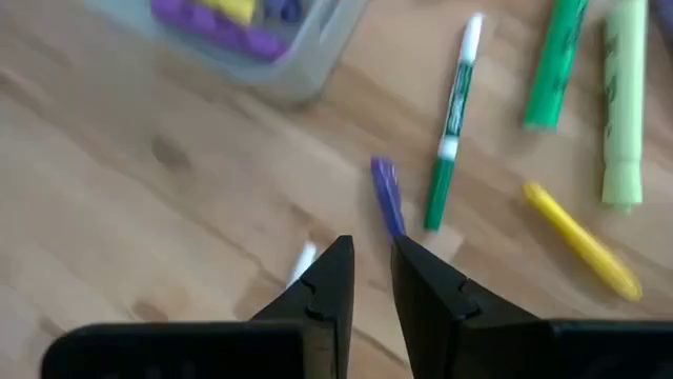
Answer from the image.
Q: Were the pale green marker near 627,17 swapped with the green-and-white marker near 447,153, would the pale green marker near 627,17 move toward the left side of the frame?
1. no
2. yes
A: 2. yes
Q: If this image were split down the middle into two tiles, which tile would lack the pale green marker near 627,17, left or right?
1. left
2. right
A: 1. left
